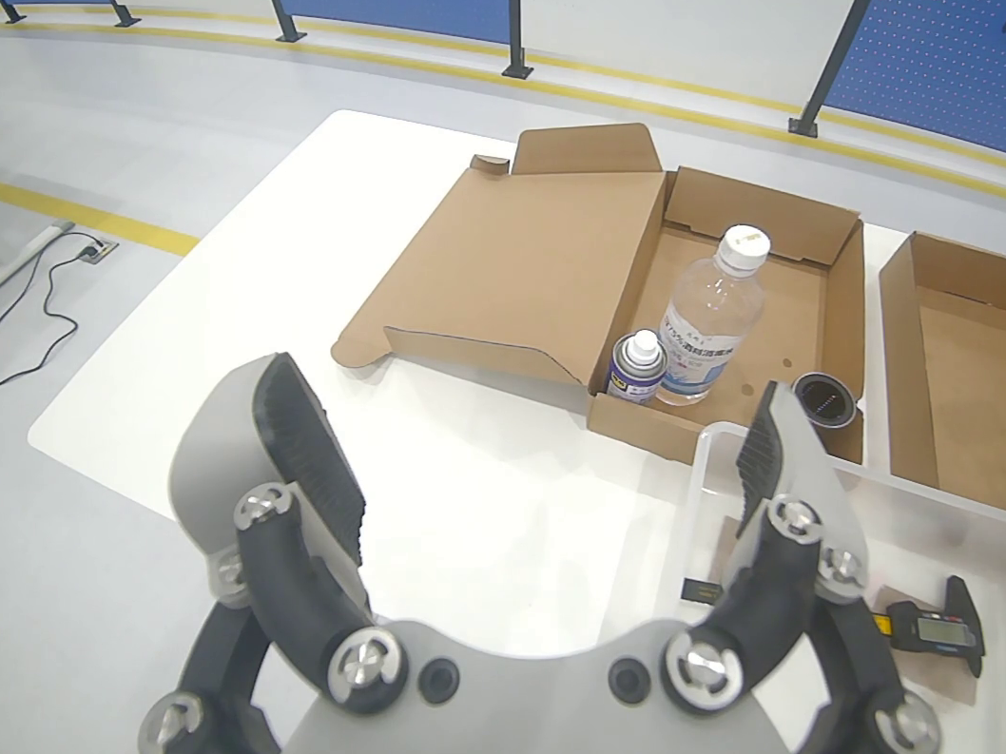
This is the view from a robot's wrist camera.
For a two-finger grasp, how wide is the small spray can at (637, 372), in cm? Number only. 4.1
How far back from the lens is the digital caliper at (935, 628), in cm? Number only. 31.4
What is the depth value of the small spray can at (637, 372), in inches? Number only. 13.5
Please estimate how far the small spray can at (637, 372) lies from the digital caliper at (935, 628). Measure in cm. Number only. 29.3
